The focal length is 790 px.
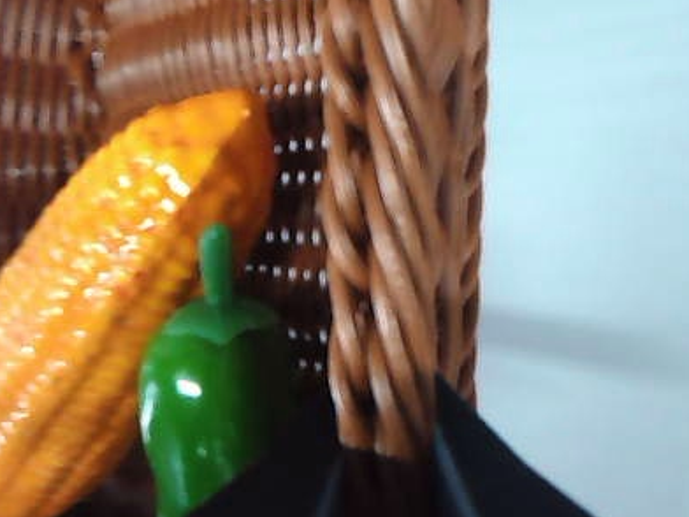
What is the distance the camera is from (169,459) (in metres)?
0.16

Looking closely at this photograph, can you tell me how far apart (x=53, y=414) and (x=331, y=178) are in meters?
0.11

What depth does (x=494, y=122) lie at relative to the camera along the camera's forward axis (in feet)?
0.99

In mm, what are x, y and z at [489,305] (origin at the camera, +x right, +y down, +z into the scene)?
(53, 17, 286)

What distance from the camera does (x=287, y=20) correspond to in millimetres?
199

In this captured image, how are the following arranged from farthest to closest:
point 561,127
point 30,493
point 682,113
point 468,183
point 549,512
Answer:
1. point 561,127
2. point 682,113
3. point 30,493
4. point 468,183
5. point 549,512

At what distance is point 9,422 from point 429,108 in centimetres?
12.5

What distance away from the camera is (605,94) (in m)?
0.27

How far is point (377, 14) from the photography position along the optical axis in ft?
0.33

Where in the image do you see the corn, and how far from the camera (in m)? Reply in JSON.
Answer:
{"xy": [92, 320], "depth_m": 0.172}

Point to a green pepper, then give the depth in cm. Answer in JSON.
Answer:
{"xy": [211, 389], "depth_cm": 15.6}

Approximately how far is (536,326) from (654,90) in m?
0.09

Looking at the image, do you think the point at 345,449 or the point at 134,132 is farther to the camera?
the point at 134,132

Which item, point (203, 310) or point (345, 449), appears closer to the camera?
point (345, 449)

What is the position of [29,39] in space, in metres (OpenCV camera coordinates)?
(-0.093, -0.065, 0.238)

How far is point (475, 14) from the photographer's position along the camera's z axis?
0.13 meters

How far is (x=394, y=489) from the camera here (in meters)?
0.10

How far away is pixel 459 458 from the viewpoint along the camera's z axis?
0.319 feet

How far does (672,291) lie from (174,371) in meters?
0.16
